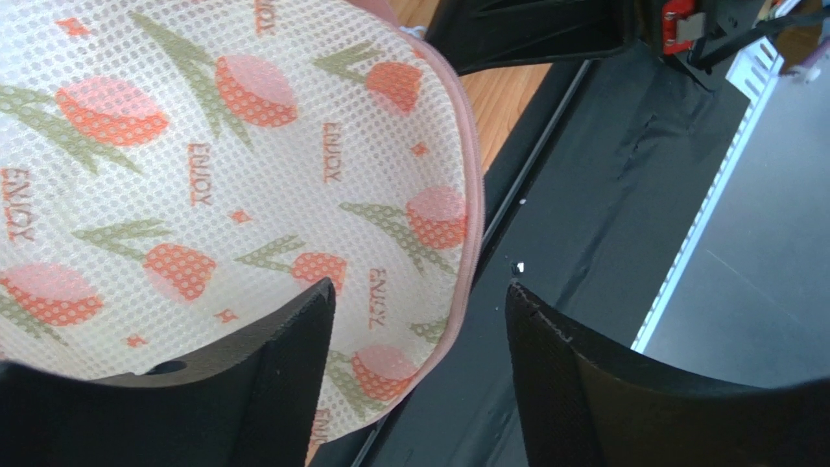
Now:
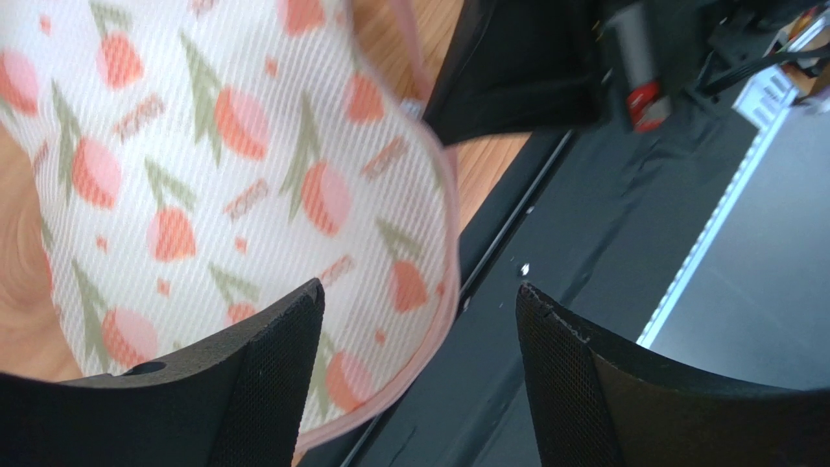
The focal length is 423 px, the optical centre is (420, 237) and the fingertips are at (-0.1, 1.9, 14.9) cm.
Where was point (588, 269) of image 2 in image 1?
[587, 261]
